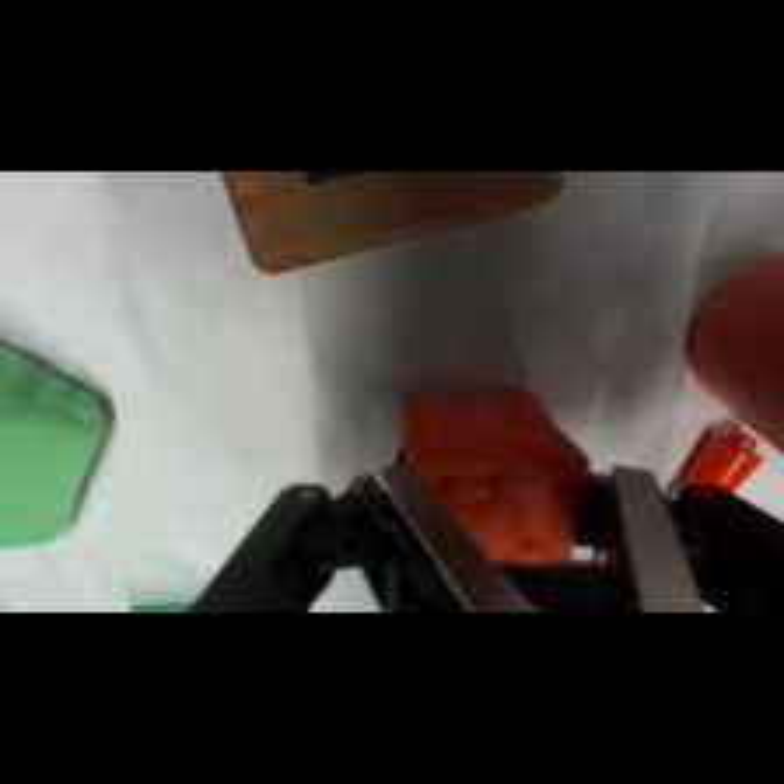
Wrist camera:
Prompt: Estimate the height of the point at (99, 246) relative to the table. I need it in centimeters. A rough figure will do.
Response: 0 centimetres

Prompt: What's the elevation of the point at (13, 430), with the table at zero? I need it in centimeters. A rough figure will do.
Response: 3 centimetres

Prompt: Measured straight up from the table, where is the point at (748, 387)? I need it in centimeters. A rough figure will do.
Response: 4 centimetres

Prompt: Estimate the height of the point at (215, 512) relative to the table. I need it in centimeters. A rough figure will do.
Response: 0 centimetres

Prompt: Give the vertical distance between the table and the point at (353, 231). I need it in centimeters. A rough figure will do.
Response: 4 centimetres

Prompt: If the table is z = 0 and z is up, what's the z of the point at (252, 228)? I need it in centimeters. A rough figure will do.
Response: 4 centimetres

